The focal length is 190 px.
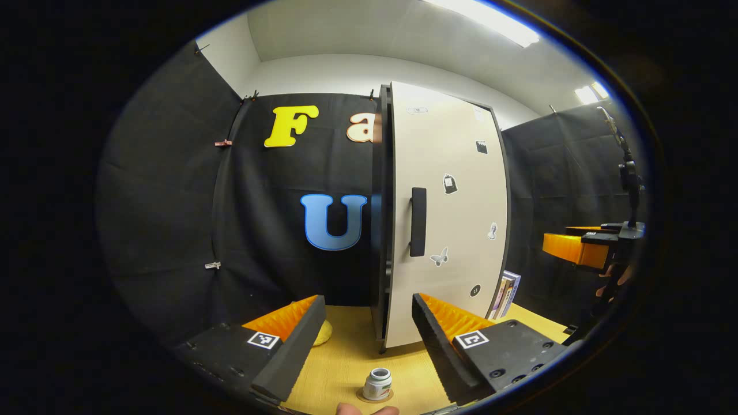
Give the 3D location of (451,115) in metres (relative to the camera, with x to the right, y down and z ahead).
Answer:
(0.219, -0.282, 0.387)

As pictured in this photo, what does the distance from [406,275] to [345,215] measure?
1.761ft

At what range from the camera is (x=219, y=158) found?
68.5 centimetres

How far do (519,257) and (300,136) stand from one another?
62.51 inches

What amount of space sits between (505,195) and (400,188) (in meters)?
0.327

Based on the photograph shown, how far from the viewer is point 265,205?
79.3 centimetres

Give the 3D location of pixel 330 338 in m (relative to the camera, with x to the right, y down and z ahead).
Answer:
(-0.142, 0.559, 0.541)

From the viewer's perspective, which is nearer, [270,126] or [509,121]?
[270,126]

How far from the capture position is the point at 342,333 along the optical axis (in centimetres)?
57.9

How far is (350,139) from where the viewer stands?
90.3 cm

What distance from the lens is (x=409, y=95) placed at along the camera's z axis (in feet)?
1.210

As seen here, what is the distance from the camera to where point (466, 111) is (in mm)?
397

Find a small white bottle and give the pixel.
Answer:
(377, 383)

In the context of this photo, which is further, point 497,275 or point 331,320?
point 331,320

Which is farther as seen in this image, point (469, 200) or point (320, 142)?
point (320, 142)

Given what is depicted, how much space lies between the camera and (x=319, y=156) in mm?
861

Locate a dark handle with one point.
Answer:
[418, 222]

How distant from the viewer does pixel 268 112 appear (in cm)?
81.6

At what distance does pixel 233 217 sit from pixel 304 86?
3.252ft
